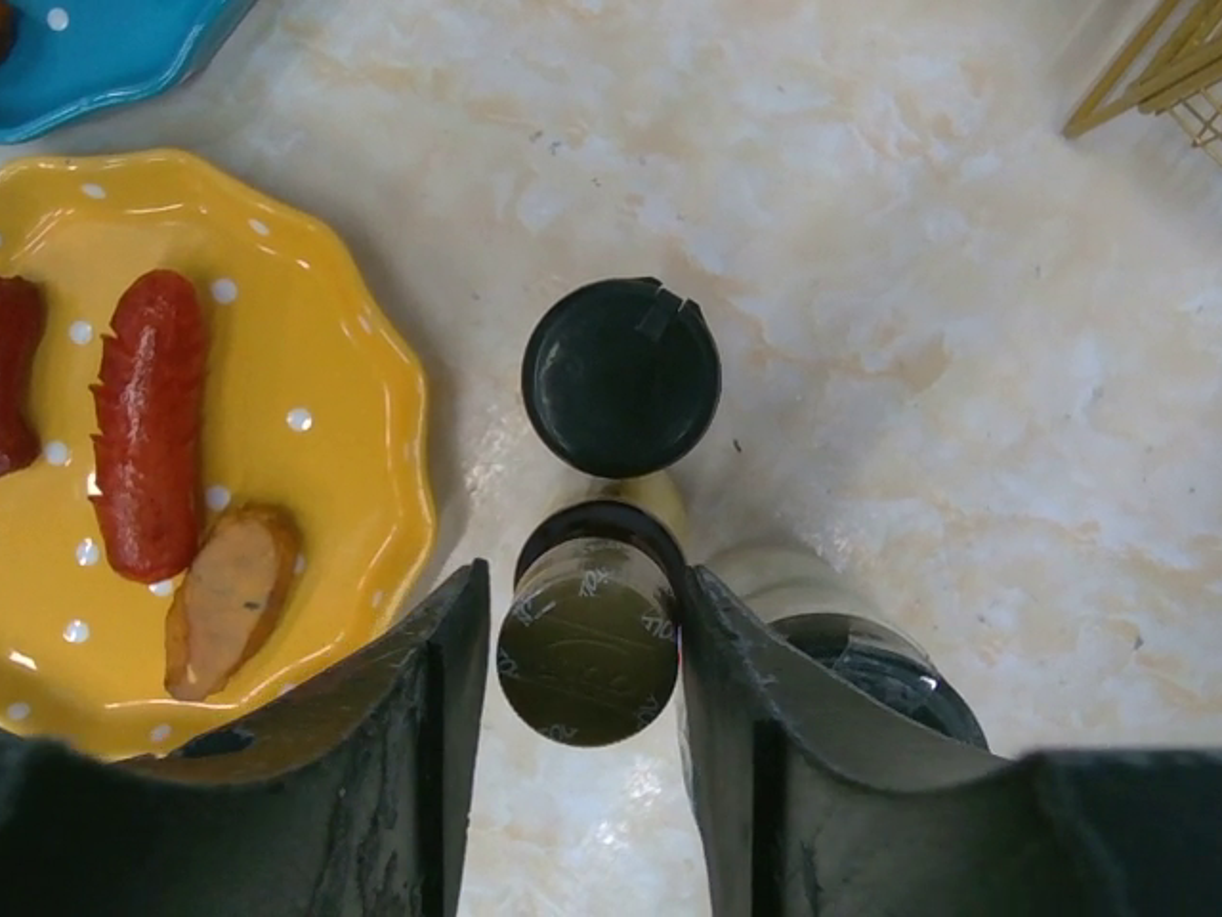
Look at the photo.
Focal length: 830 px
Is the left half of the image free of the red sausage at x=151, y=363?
no
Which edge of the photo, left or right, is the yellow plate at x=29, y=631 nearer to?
left
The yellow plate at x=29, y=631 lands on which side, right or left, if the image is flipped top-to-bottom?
left
